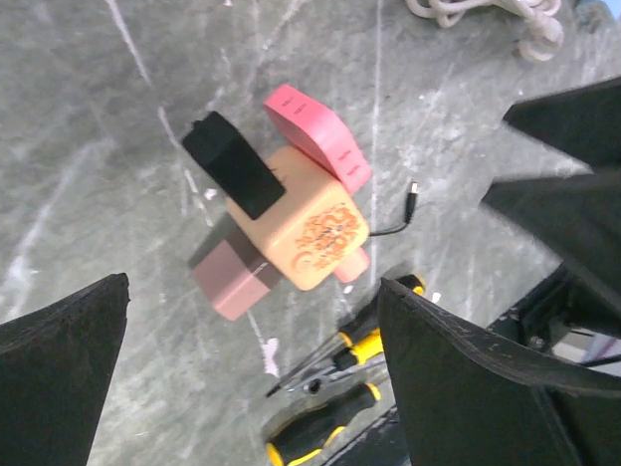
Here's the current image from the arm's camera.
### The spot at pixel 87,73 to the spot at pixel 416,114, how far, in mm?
255 millimeters.

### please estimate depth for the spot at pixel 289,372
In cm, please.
33.7 centimeters.

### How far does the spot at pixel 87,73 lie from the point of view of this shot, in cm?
23.1 centimeters.

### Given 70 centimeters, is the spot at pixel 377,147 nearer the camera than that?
Yes.

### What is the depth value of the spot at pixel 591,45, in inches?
19.5 inches.

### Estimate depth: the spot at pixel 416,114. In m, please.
0.370 meters.

